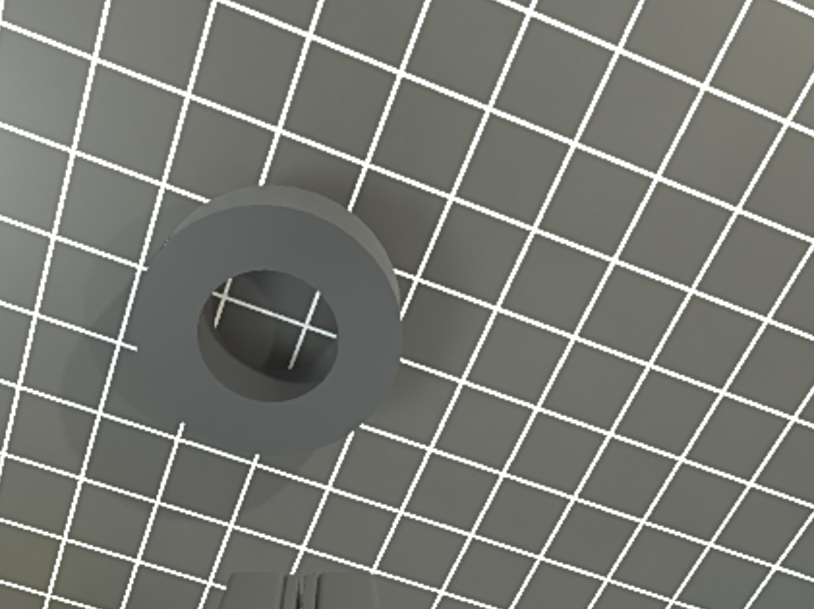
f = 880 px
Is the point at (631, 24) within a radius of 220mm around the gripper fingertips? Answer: Yep
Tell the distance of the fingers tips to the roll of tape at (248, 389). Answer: 94mm
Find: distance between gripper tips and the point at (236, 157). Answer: 116mm
